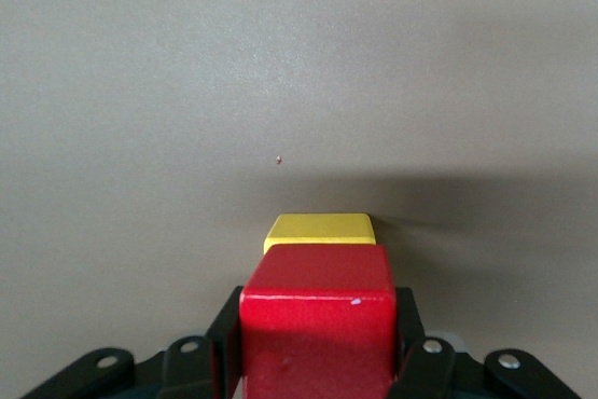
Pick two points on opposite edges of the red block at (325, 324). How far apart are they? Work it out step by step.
Real size ≈ 4.9 cm
Endpoints: (240, 324), (394, 324)
Size in the image = 394 − 240 = 154 px
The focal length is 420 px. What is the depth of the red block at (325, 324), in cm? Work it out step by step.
Distance = focal length × real size ÷ size in the image = 420 × 4.9 ÷ 154 = 13.4 cm
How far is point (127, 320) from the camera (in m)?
0.23
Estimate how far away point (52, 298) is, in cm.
22.9
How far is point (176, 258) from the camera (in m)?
0.23
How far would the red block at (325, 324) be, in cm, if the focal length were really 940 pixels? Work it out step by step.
Distance = focal length × real size ÷ size in the image = 940 × 4.9 ÷ 154 = 29.9 cm
